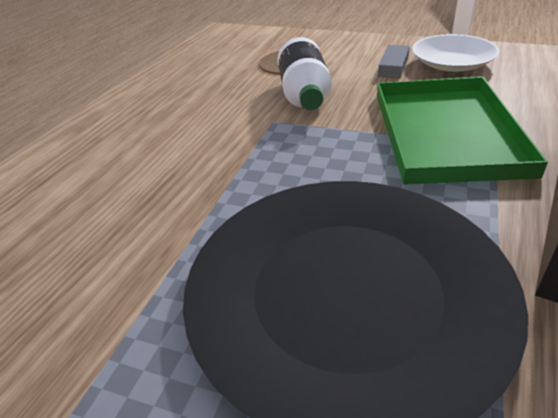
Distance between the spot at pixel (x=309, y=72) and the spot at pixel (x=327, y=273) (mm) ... 304
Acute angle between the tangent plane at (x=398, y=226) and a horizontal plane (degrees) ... 17
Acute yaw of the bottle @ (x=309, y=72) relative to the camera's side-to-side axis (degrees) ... 85
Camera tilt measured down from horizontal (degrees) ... 40
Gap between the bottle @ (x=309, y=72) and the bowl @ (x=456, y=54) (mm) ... 144
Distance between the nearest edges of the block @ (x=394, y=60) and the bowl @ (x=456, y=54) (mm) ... 8
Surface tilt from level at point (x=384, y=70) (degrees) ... 88
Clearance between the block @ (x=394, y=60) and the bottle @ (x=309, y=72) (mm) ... 84
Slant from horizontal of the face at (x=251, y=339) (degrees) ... 17
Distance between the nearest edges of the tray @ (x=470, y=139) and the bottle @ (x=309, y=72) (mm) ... 65
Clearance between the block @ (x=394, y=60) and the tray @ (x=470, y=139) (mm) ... 55
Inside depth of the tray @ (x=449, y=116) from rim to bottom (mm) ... 19
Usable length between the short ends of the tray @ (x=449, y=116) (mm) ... 203
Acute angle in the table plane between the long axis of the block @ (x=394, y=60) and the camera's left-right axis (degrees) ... 70
